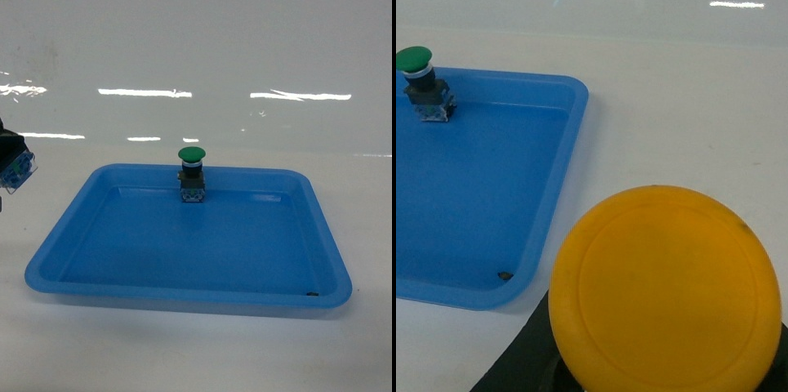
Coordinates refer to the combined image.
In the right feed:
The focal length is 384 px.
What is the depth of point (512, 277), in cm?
27.1
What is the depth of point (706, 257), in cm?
6.5
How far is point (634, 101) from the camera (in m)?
0.438
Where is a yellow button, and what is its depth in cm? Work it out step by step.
Location: (664, 296)
Edges: (549, 288), (778, 288)
Size in the image = 778 − 549 = 229 px
Real size ≈ 3.9 cm
Depth = focal length × real size / size in the image = 384 × 3.9 / 229 = 6.5 cm
